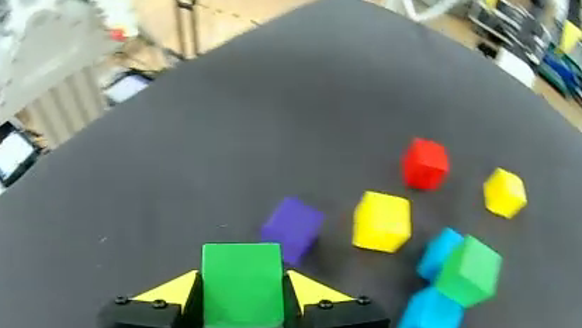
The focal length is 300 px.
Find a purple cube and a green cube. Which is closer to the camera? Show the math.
Purple cube: pixel (293, 227), depth: about 18.0 cm
Green cube: pixel (239, 272), depth: about 10.2 cm
Compare the depths: 10.2 < 18.0
Answer: green cube
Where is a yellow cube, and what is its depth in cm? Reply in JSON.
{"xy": [380, 213], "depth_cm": 18.7}
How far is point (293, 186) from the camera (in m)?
0.24
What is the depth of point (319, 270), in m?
0.19
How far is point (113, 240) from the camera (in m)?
0.20
